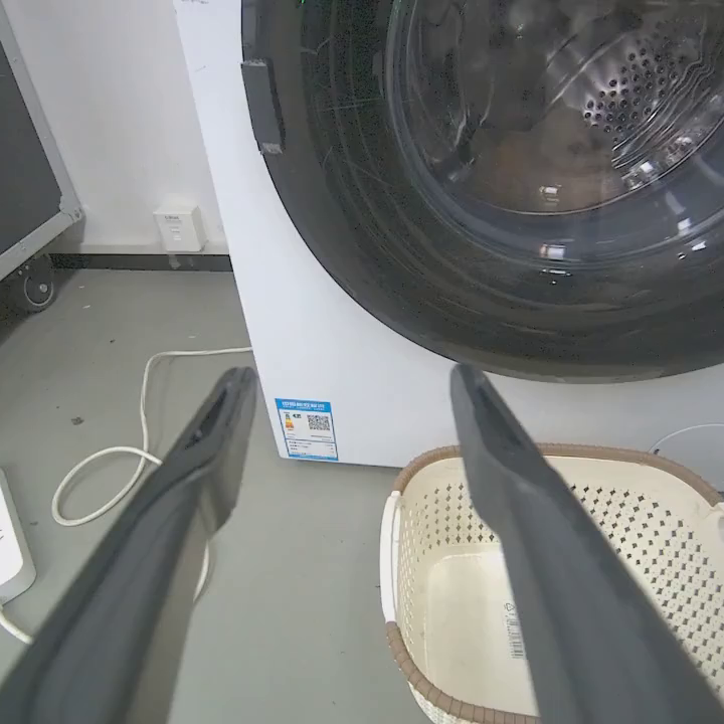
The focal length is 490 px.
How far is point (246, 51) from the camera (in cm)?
33.2
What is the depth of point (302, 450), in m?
0.639
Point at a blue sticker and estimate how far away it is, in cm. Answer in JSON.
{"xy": [306, 420], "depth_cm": 60.2}
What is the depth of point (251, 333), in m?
0.526
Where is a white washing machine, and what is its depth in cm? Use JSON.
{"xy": [618, 199], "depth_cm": 41.5}
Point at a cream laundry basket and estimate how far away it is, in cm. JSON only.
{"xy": [655, 506], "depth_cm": 48.4}
